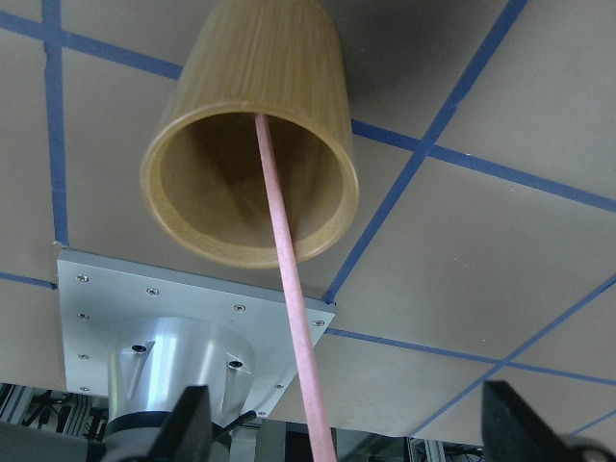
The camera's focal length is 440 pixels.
The stick @ (290, 290) is at a depth of 16.9 centimetres.
The range from the camera to the spot at pixel (506, 269) is 39.8 centimetres.
The range from the camera to the spot at pixel (249, 199) is 22.1 centimetres.
In camera coordinates, the spot at pixel (298, 73) has a depth of 17.0 centimetres.
